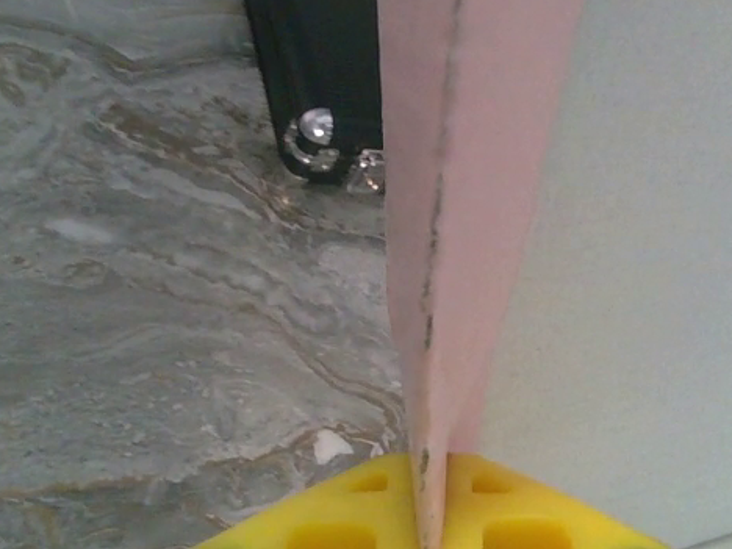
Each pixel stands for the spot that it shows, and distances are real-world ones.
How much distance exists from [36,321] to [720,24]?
1.057ft

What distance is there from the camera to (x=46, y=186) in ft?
1.151

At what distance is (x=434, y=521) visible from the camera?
0.230 ft

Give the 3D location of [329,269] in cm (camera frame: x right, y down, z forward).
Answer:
(-2.3, -0.3, 39.5)

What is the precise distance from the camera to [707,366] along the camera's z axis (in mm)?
105

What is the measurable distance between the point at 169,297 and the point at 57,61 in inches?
6.94

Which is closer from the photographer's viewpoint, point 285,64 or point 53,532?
point 53,532

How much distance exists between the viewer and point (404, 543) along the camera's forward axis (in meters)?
0.066

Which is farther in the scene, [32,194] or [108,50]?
[108,50]

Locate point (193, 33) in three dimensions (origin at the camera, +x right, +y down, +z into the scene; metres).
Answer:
(-0.125, -0.175, 0.452)

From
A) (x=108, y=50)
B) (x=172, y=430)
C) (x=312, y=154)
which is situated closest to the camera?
(x=172, y=430)

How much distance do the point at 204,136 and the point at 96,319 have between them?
14.5 cm

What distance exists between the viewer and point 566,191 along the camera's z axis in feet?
0.263

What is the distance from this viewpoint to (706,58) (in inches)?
2.88

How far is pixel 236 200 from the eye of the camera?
0.395 m

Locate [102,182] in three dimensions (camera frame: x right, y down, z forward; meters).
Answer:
(-0.152, -0.053, 0.365)

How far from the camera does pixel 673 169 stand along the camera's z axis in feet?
0.265

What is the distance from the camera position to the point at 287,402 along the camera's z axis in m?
0.342

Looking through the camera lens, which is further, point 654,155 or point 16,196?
point 16,196

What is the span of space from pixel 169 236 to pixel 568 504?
326 millimetres

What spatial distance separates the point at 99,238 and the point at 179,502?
149mm

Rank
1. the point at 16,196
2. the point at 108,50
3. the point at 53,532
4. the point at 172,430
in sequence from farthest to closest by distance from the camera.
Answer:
the point at 108,50, the point at 16,196, the point at 172,430, the point at 53,532

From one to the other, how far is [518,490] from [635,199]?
0.139 ft
